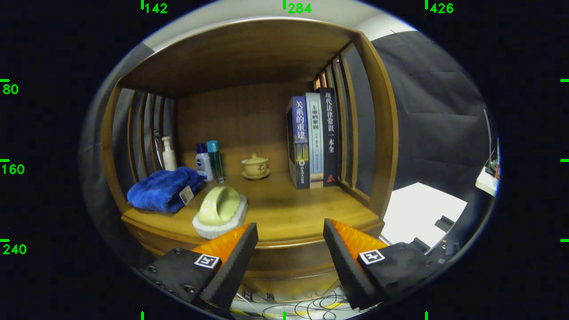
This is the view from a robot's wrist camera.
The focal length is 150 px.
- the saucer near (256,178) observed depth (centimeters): 43.1
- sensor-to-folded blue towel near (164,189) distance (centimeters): 21.6
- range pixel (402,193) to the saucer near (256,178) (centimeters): 63.4
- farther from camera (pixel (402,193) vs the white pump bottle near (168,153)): pixel (402,193)
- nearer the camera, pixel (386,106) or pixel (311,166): pixel (386,106)
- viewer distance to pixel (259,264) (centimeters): 16.5
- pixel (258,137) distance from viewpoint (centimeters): 49.5
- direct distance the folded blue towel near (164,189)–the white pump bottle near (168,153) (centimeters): 22.3
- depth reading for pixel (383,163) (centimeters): 17.7
